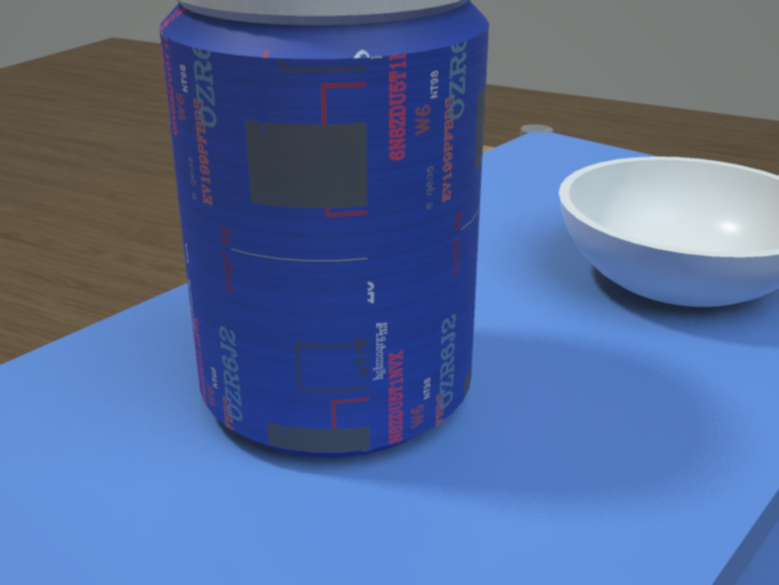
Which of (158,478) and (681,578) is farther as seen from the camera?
(158,478)

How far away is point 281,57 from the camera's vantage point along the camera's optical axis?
0.541ft

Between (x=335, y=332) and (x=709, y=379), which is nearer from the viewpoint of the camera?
(x=335, y=332)

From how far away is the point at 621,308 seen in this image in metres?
0.277

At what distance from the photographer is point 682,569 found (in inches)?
7.13

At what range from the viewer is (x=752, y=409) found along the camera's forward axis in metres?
0.230

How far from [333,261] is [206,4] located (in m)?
0.054

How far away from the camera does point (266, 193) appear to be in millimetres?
178

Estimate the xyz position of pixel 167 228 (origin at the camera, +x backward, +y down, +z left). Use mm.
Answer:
(-3314, -230, 801)

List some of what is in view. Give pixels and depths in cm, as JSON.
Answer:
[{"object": "bowl", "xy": [677, 219], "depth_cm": 31.5}]

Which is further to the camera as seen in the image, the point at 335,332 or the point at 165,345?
the point at 165,345

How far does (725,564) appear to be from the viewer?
0.599 feet

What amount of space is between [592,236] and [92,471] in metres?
0.150

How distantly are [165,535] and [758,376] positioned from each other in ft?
0.513

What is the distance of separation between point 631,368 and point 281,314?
0.106 m

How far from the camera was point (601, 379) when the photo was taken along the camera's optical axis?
24.3 centimetres

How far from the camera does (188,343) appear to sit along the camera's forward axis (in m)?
0.259

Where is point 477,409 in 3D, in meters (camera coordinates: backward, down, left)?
(-0.230, 0.029, -0.022)
